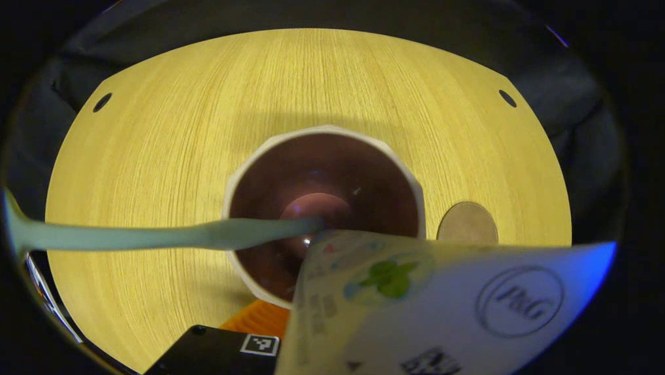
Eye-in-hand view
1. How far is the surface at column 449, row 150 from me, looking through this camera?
About 28.1 cm.
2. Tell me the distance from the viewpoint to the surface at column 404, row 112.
About 29.0 cm.
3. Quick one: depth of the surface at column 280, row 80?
About 27.9 cm.
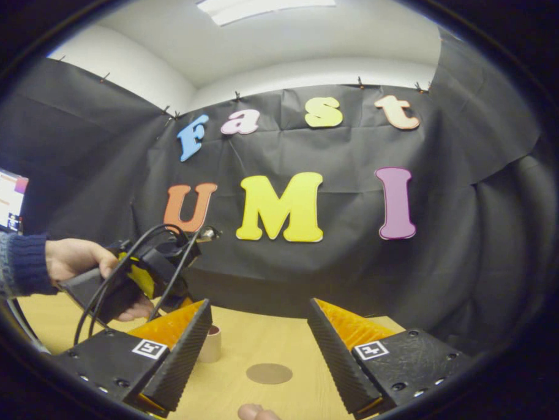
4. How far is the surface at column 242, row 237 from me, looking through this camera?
About 81.5 cm.
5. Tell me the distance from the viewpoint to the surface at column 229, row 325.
About 57.0 cm.
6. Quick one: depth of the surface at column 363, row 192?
About 72.5 cm.
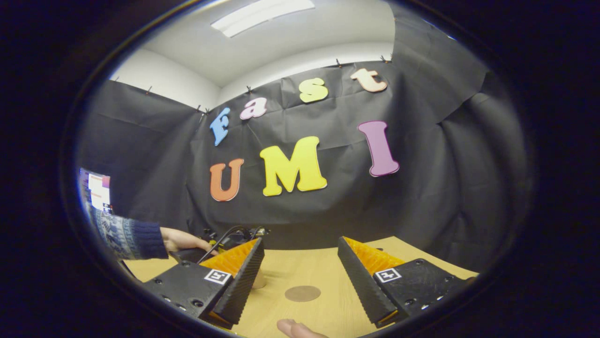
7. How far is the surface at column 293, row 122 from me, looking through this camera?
About 90.7 cm.
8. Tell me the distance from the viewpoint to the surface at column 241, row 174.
About 92.9 cm.
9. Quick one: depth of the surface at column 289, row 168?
About 82.4 cm.
